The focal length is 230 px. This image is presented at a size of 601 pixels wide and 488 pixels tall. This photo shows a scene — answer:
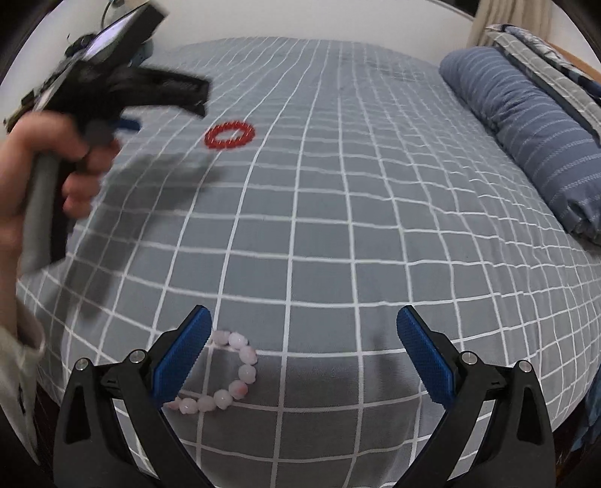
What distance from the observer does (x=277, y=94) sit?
40.6cm

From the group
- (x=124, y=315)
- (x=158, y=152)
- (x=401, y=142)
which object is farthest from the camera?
(x=401, y=142)

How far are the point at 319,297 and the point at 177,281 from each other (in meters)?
0.110

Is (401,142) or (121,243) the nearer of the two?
(121,243)

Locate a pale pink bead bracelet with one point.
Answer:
(235, 372)

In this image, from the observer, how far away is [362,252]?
187mm

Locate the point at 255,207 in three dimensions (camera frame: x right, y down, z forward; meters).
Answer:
(-0.046, -0.033, 0.202)

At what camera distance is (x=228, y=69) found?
552 millimetres

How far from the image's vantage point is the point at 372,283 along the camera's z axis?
172mm

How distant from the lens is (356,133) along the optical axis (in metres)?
0.306

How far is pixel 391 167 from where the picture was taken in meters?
0.258

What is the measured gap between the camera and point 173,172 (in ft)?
0.747

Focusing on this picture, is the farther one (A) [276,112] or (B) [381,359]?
(A) [276,112]

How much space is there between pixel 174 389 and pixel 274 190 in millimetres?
186

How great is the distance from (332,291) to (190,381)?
0.393 ft

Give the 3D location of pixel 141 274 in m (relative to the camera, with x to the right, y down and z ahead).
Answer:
(-0.140, 0.025, 0.159)

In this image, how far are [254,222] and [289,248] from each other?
4.0 centimetres

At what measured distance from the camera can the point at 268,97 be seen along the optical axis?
391mm
